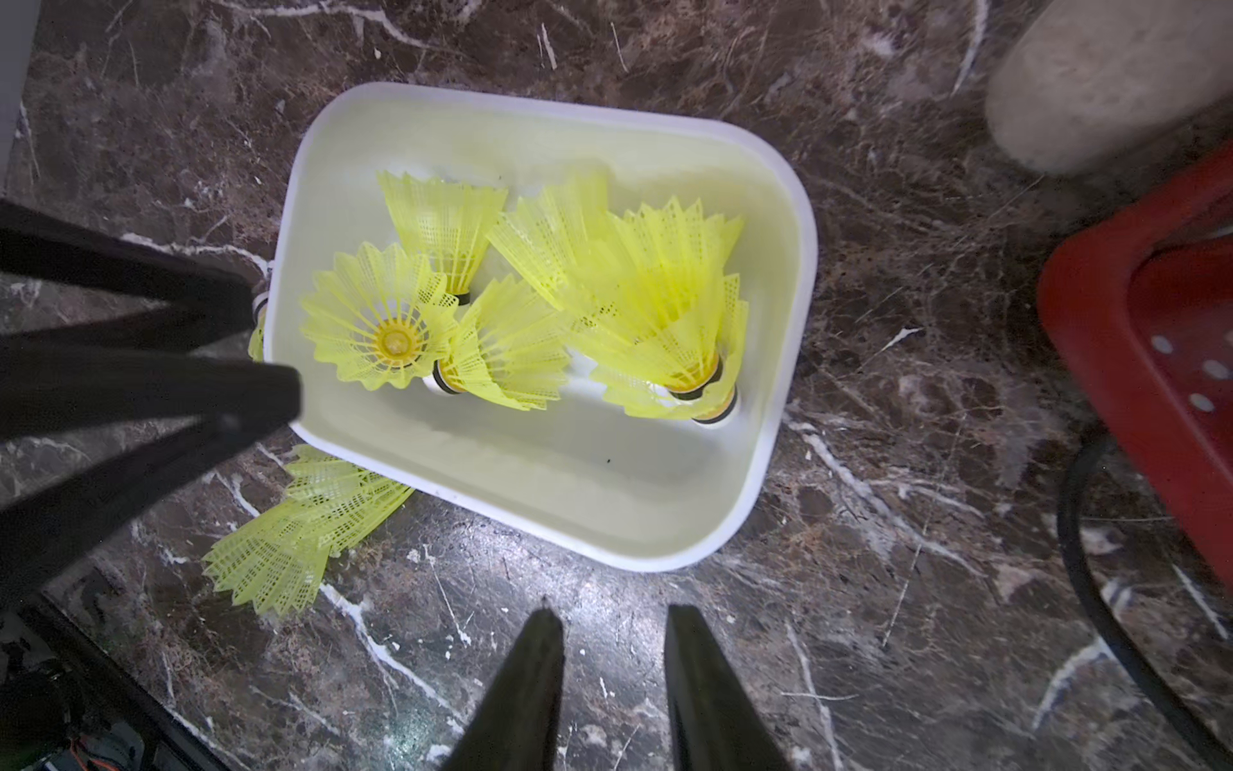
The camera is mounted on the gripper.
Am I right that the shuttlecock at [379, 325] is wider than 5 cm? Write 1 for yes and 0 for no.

1

